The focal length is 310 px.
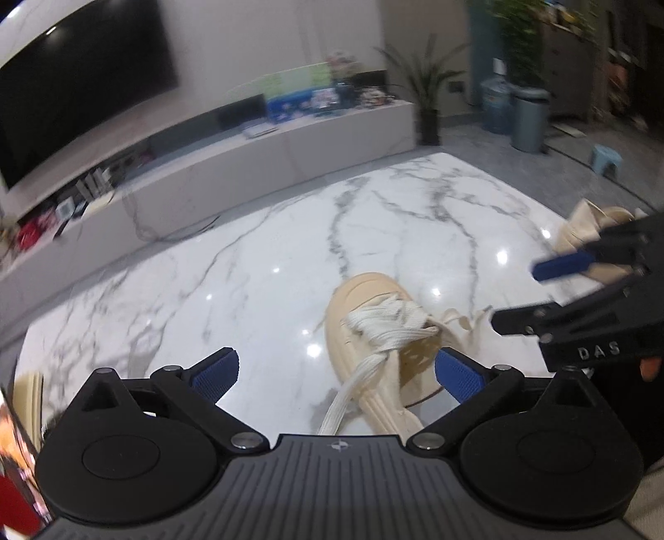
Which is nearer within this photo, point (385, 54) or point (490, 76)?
point (385, 54)

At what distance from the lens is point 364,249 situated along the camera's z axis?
0.466 meters

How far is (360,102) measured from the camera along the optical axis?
4.961 ft

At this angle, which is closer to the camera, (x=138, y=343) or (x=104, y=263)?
(x=138, y=343)

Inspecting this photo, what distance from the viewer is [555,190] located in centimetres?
123.0

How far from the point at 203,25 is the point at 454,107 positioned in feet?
5.761

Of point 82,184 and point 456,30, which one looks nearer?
point 82,184

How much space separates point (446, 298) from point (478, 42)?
2.228 metres

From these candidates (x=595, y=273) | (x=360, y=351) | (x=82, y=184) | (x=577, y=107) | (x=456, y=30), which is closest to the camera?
(x=360, y=351)

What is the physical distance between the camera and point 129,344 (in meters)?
0.386

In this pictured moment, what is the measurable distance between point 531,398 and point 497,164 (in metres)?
1.751

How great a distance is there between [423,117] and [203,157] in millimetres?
1266

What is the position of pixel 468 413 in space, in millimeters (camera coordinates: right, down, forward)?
(32, 33, 65)

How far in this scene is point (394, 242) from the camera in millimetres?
470

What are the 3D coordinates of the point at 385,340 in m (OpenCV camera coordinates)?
(0.037, 0.049, 0.232)

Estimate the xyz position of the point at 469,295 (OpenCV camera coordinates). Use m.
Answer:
(0.167, 0.025, 0.371)

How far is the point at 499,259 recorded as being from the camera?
1.337 feet

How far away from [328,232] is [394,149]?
4.483ft

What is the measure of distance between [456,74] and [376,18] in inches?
22.43

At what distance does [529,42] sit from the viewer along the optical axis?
148.6 centimetres

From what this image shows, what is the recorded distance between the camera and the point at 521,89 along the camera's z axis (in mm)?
1427

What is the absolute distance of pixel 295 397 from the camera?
1.007 feet

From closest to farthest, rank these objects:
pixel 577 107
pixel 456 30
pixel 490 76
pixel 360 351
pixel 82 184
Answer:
pixel 360 351 → pixel 82 184 → pixel 456 30 → pixel 490 76 → pixel 577 107
